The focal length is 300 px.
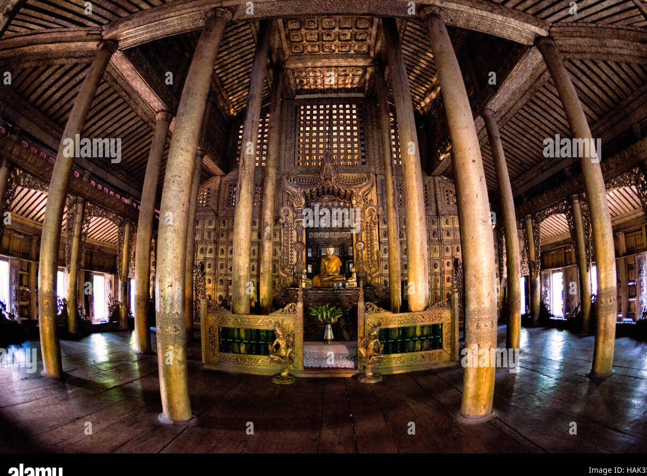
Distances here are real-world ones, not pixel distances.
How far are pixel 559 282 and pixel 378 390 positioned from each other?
61.9 feet

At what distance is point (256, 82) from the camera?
361 inches

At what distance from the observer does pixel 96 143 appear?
11.8 m

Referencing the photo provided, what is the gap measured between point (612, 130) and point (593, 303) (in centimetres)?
604

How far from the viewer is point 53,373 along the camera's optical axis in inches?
228

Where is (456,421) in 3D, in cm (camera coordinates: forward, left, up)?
(367, -169, -234)

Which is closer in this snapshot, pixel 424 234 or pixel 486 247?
pixel 486 247

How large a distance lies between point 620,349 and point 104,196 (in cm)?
1839

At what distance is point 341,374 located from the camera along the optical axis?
5853mm

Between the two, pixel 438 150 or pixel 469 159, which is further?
pixel 438 150

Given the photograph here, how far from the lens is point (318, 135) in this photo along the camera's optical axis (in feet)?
51.1

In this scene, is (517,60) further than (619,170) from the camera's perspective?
No

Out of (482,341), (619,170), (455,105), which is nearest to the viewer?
(482,341)

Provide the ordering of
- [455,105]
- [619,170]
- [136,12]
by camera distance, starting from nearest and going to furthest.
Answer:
[455,105] < [136,12] < [619,170]

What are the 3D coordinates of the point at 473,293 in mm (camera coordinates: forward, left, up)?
(3992, -2060, -760)

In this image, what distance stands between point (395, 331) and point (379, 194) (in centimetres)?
946

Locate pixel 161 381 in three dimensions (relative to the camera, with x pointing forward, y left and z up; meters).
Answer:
(3.88, 2.10, -1.87)

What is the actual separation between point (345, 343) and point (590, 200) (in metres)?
6.23

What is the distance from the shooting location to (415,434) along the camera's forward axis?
336 centimetres

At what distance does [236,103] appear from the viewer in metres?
14.9

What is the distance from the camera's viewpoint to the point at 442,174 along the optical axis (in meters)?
15.5

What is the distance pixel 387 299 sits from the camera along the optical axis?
43.8ft

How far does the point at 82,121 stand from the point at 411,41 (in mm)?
11921
